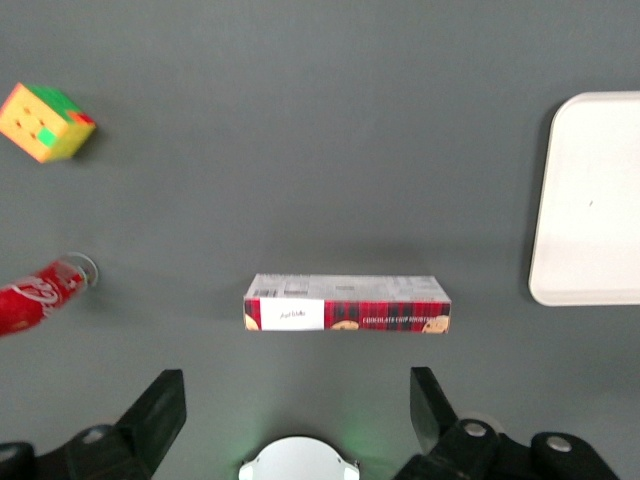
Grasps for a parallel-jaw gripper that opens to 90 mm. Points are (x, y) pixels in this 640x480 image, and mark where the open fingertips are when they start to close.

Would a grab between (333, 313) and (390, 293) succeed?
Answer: No

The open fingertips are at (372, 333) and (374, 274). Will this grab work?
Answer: Yes

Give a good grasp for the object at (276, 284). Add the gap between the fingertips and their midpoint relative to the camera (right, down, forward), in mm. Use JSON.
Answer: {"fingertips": [[331, 274], [346, 330]], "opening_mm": 76, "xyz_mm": [19, 70, 464]}

